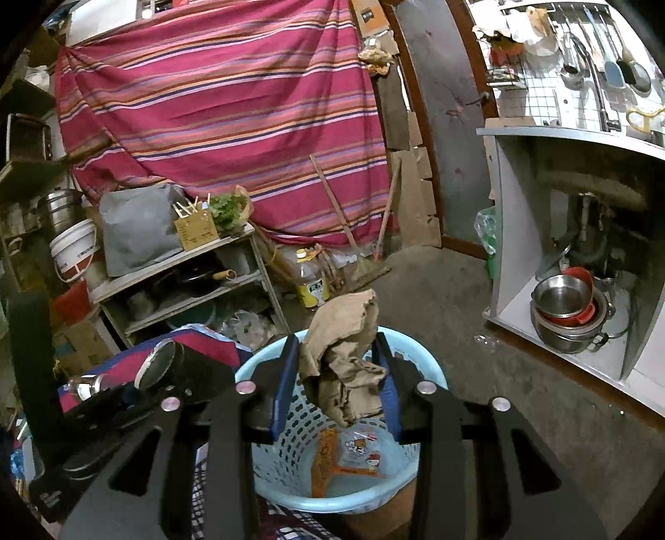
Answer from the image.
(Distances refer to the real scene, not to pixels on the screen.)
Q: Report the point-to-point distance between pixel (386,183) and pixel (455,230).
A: Around 55 cm.
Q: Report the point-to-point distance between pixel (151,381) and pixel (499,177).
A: Around 82 cm.
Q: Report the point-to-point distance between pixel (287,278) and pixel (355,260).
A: Around 46 cm.
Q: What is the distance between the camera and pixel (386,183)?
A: Around 161 cm.
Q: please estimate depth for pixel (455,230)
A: Around 154 cm.
